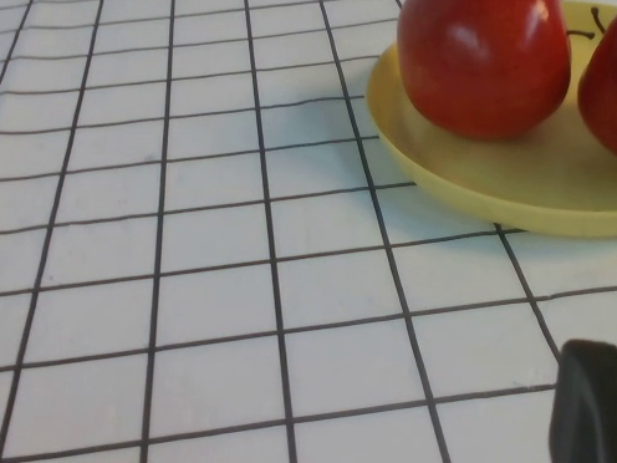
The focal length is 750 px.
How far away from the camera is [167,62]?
0.442 m

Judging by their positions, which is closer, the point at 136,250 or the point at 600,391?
the point at 600,391

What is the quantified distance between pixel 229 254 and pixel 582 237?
145mm

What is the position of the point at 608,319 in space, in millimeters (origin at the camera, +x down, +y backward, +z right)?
(32, -273, 110)

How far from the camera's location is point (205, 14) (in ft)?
1.593

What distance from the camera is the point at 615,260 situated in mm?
294

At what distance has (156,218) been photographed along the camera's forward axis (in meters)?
0.336

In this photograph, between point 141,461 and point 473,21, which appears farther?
point 473,21

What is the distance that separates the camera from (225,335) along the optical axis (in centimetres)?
28.2

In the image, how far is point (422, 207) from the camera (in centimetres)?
32.7

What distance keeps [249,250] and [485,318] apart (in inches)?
3.98

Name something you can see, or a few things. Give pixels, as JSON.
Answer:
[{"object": "yellow plate", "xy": [531, 196]}]

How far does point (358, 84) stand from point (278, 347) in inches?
7.28

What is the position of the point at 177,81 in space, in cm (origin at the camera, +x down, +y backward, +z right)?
(-8.4, -42.5, -7.3)

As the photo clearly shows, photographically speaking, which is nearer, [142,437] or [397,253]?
[142,437]

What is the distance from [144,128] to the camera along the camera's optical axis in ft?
1.284

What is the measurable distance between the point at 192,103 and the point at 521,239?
19.4 centimetres

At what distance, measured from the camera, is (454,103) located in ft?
1.062
